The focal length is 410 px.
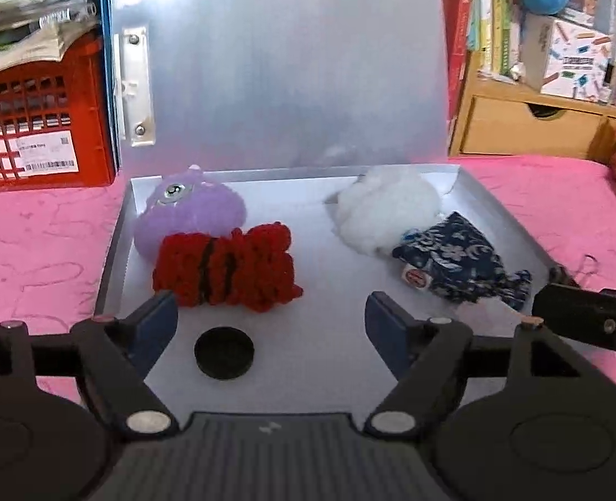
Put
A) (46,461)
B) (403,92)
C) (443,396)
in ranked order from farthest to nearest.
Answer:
(403,92)
(443,396)
(46,461)

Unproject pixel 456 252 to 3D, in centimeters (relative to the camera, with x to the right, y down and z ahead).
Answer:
(10.0, 0.3, 26.9)

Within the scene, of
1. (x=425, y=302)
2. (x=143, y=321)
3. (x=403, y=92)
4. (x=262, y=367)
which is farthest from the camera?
(x=403, y=92)

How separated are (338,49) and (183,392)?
1.028ft

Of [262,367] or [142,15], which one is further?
[142,15]

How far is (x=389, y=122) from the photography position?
39.1 centimetres

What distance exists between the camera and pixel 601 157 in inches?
19.22

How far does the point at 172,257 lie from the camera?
0.764 ft

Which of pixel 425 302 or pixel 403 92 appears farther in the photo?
pixel 403 92

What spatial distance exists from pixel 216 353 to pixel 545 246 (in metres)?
0.301

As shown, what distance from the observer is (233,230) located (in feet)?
0.813

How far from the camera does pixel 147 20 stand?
27.9 cm

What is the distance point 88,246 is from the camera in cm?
29.0

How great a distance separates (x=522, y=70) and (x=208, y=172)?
1.373 ft

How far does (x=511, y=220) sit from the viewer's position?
1.014ft

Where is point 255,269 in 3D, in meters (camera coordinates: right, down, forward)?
(-0.030, 0.011, 0.238)

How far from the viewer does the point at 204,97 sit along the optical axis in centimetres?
32.4

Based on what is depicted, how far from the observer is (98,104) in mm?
311

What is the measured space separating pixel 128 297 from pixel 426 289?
199mm

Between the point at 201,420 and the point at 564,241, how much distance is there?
395 mm

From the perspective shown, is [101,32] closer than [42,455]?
No

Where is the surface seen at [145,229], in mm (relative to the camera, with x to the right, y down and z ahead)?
(-107, -12, 261)

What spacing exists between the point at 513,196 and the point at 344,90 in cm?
21.3
